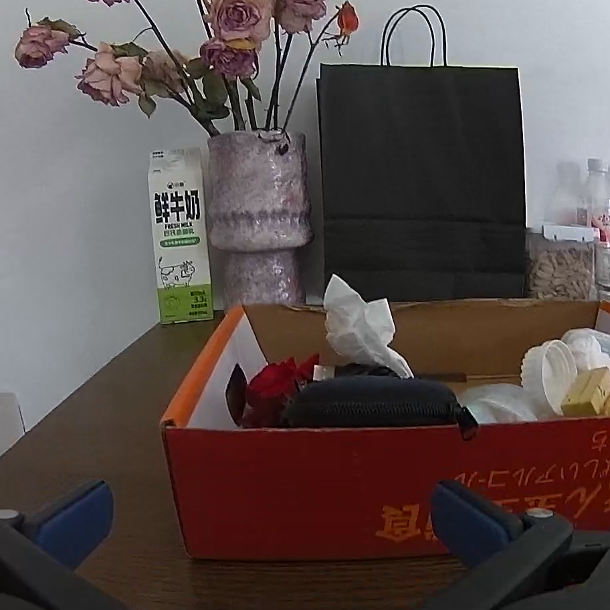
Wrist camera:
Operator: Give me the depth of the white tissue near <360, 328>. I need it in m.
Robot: Estimated at 0.273 m.
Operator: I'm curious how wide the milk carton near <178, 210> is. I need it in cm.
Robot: Looks like 6.8 cm.
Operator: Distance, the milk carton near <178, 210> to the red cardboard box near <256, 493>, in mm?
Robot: ~497 mm
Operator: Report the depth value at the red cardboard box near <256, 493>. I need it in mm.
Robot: It's roughly 198 mm from the lens.
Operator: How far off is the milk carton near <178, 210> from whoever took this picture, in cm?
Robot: 61.4 cm.
